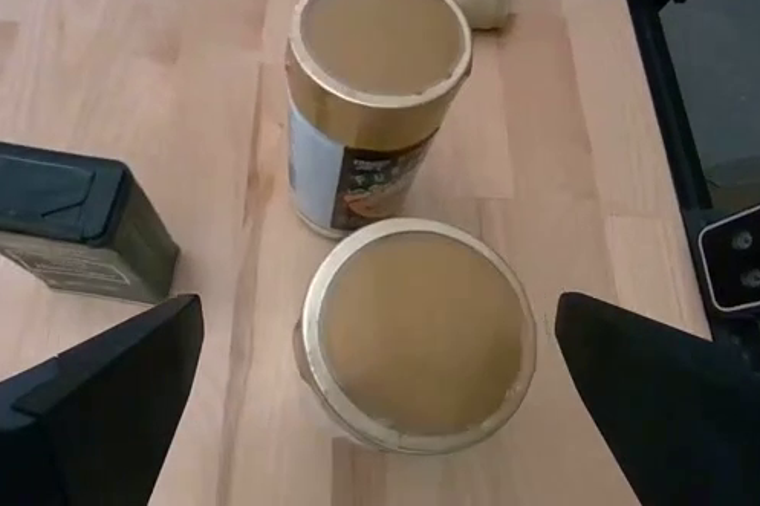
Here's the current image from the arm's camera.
Q1. Could you check which is nearer to the camera, the dark green rectangular tin or the round tan-topped seasoning jar?
A1. The nearer one is the round tan-topped seasoning jar.

